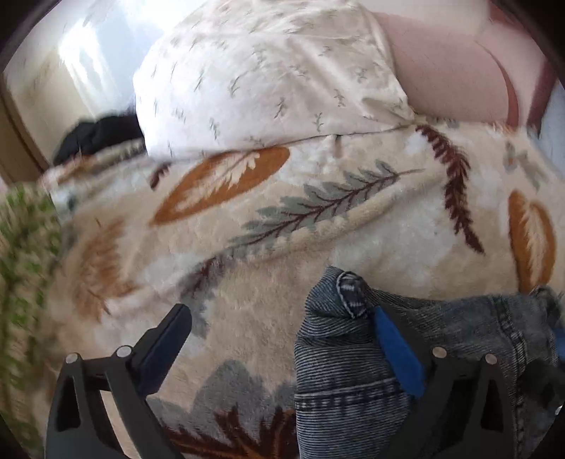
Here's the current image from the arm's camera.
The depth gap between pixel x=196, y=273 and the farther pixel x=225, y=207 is 40 mm.
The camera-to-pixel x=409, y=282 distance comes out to 124 mm.
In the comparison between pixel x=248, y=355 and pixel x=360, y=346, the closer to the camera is pixel x=360, y=346.
